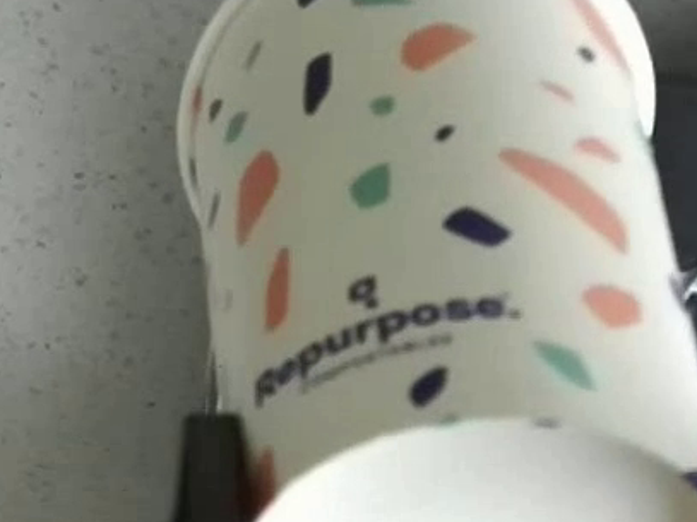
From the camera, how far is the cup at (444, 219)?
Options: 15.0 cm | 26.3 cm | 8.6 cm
15.0 cm
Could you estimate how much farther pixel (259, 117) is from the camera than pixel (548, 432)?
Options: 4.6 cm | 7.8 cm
4.6 cm
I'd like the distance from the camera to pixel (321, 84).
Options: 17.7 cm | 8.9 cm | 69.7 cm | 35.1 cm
17.7 cm
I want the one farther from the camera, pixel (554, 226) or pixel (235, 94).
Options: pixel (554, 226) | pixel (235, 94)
pixel (235, 94)
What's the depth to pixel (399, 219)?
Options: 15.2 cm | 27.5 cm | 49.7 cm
15.2 cm
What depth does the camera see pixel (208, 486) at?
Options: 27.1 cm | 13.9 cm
13.9 cm
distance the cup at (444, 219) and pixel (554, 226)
1.3 cm
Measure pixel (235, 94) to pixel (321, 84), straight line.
2.1 cm
